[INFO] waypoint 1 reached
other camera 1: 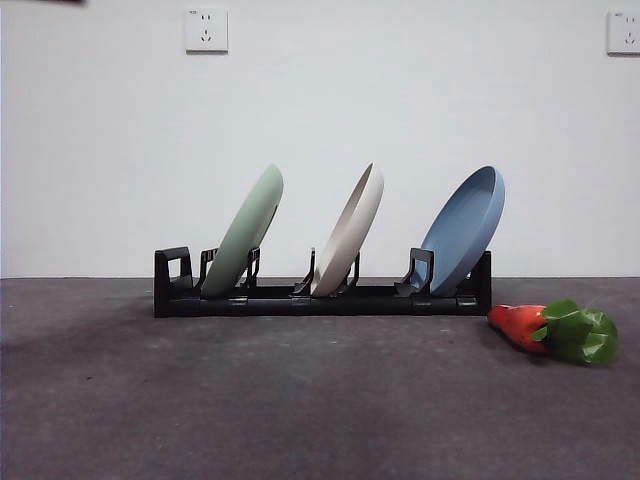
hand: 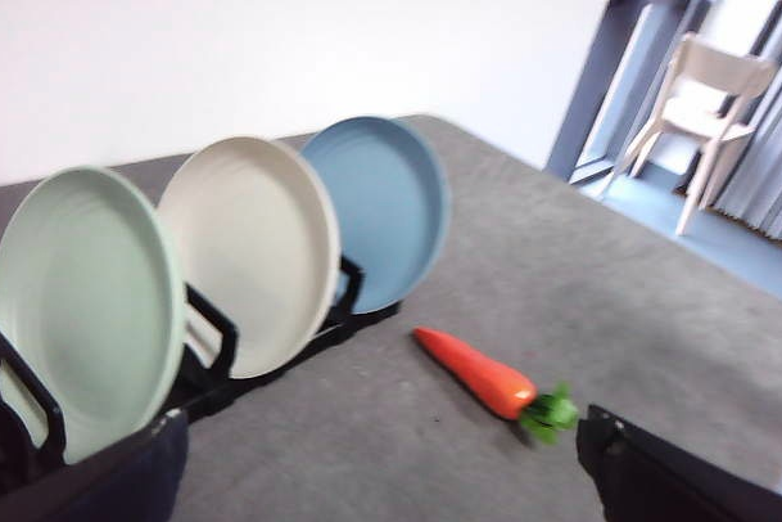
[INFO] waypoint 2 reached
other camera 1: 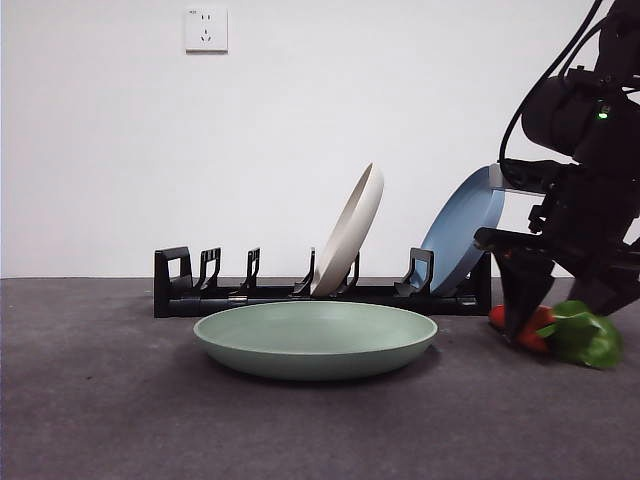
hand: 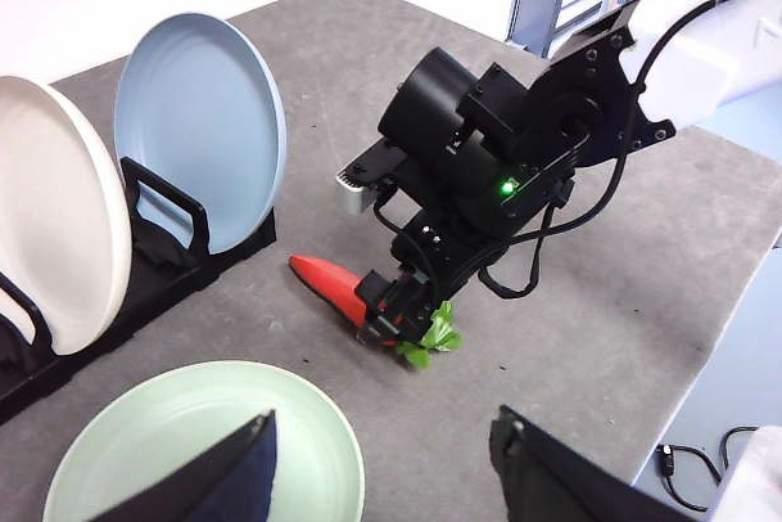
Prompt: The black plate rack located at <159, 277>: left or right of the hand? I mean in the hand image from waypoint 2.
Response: Left.

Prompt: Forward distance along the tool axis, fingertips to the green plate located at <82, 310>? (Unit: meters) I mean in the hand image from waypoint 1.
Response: 0.284 meters.

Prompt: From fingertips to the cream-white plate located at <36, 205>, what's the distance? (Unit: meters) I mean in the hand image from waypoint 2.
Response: 0.430 meters.

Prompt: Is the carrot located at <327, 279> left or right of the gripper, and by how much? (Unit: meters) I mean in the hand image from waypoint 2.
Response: 0.053 meters left.

